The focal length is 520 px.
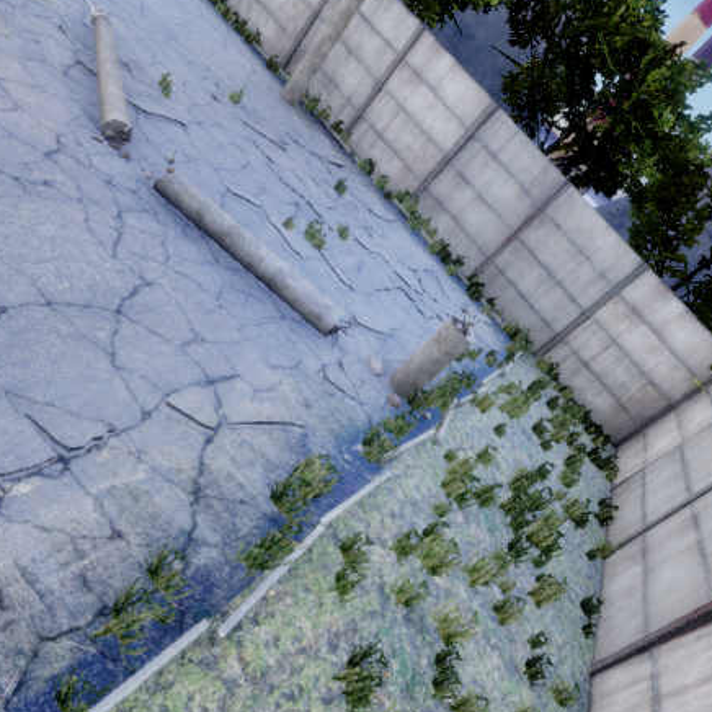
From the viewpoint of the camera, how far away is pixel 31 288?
506cm

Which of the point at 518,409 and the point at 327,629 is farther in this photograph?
the point at 518,409

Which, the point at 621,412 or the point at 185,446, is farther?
the point at 621,412

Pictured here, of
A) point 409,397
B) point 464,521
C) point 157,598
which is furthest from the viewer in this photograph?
point 409,397

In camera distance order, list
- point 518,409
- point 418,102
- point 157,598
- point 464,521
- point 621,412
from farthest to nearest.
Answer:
point 418,102, point 621,412, point 518,409, point 464,521, point 157,598

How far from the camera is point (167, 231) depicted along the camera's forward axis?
23.1 ft

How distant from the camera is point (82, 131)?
290 inches

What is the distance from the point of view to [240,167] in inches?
391

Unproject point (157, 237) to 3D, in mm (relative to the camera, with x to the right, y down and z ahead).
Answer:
(-2395, -1438, 6812)

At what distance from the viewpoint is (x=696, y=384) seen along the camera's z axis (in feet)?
41.2

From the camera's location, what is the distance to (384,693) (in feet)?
14.3

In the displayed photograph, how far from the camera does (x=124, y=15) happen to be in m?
11.2

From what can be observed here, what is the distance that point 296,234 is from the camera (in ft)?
31.3

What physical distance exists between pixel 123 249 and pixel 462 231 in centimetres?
1063

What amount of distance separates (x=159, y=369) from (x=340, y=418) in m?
2.27

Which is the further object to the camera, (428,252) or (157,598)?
(428,252)

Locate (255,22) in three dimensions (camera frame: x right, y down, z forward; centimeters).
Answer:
(-293, -1011, 1683)

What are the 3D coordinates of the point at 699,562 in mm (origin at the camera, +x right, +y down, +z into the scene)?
(4605, 2766, 6416)

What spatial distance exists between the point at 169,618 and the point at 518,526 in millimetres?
5294

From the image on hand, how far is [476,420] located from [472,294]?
18.6ft

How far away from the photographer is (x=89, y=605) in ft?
11.6

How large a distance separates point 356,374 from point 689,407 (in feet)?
31.1

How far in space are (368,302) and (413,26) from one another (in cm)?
943
